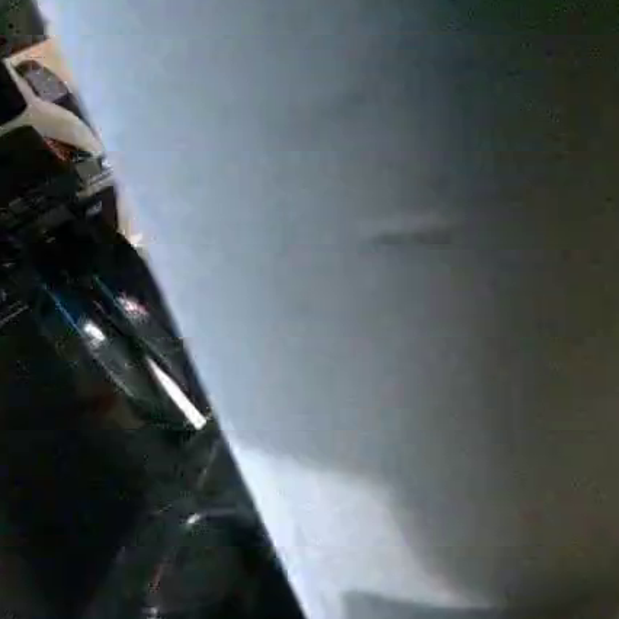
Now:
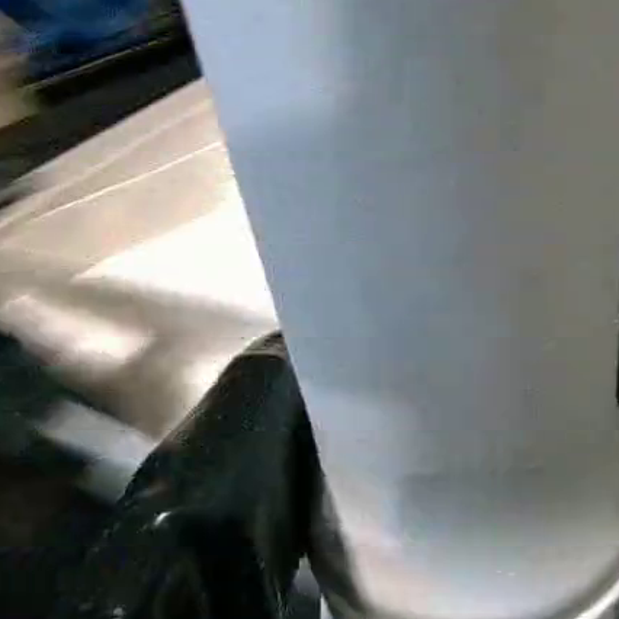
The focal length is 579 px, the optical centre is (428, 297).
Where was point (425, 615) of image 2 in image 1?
out of view
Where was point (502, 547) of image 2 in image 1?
out of view
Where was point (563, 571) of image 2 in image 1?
out of view
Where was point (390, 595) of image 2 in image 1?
out of view
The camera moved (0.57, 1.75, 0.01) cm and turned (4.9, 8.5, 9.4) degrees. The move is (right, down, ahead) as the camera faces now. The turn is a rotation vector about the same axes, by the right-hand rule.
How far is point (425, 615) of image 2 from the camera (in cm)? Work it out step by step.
Same point in image 1: out of view, so can't triangulate
Depth by eye: about 7.4 cm
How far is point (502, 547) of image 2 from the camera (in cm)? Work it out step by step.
Same point in image 1: out of view, so can't triangulate
Depth by eye: about 7.1 cm
